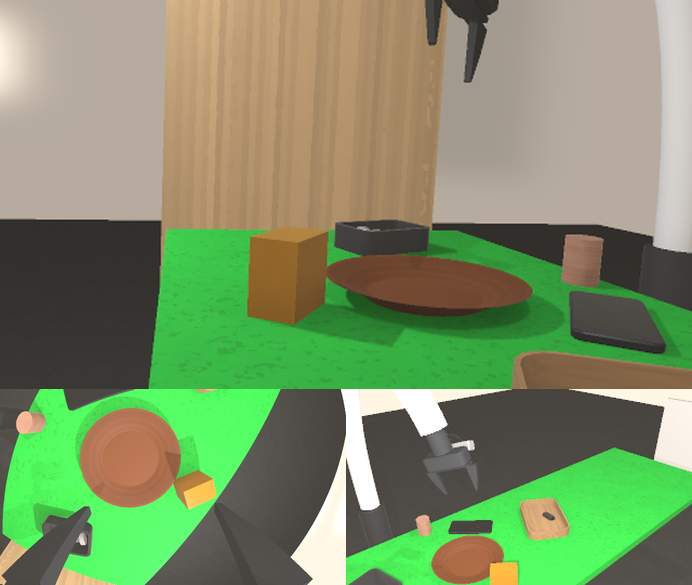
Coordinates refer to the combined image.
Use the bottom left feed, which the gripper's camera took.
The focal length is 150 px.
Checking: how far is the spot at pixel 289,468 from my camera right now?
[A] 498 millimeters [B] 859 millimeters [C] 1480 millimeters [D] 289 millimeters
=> C
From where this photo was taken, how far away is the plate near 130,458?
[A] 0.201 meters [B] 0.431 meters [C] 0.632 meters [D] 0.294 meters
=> D
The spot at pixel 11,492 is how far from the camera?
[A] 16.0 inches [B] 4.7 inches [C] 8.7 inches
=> C
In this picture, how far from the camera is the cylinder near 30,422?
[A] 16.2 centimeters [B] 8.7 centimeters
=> A
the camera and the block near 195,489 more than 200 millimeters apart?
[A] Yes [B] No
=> A
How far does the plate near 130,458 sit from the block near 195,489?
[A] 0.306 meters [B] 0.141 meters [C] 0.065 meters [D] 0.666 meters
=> B
